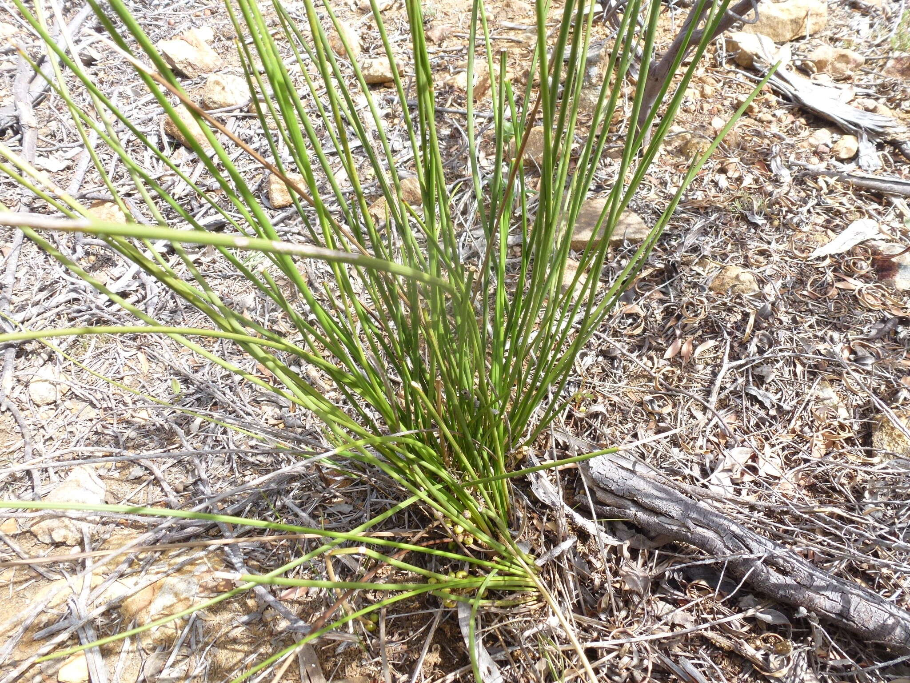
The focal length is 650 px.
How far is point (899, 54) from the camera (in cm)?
82.9
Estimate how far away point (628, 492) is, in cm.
51.8
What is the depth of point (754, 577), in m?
0.49
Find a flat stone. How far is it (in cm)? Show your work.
Position in the image: (620, 233)
Opposite edges: (572, 226), (649, 229)
Span in the image = √((649 − 572)² + (229 − 226)²) = 77 px
Real span ≈ 8.5 cm
Depth = focal length × real span / span in the image = 650 × 8.5 / 77 = 71.8 cm
